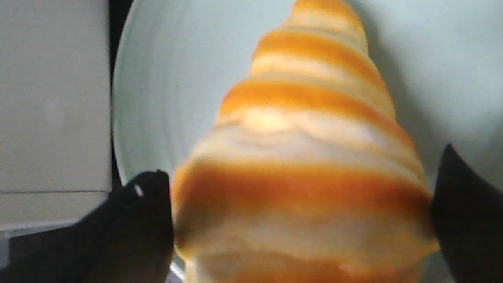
* **claw tip to the bread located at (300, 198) distance:** 0.3 in
